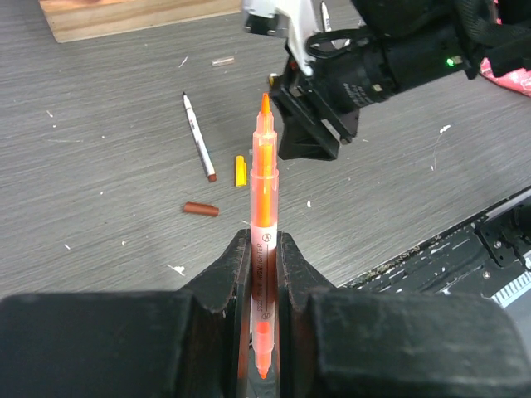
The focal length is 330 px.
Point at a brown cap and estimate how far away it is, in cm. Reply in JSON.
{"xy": [194, 207], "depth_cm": 39.2}
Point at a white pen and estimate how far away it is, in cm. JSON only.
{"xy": [197, 137], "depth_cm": 42.3}
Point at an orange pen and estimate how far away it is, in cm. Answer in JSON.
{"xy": [264, 173], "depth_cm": 10.9}
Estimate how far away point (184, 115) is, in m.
0.437
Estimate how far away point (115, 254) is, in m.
0.361
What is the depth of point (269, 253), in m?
0.121
